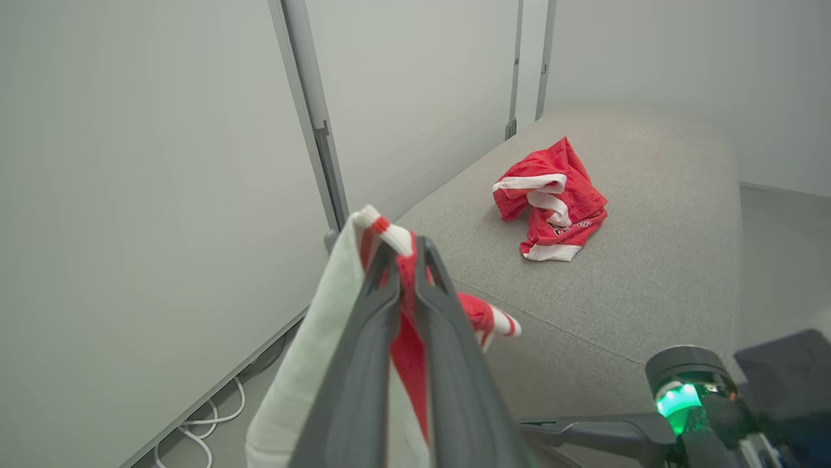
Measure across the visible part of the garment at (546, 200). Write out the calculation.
Physical size: about 16.0 cm
Edge pixels: (521, 160), (579, 250)
Apparent size = sqrt((579 - 521)^2 + (250 - 160)^2) = 107 px
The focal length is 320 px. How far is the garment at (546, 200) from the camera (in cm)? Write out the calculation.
Distance = focal length * physical size / apparent size = 320 * 16.0 / 107 = 47.9 cm
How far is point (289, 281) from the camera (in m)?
0.753
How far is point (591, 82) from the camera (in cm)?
126.0
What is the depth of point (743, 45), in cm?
93.4
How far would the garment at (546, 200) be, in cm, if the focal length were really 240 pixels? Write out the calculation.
Distance = focal length * physical size / apparent size = 240 * 16.0 / 107 = 35.9 cm
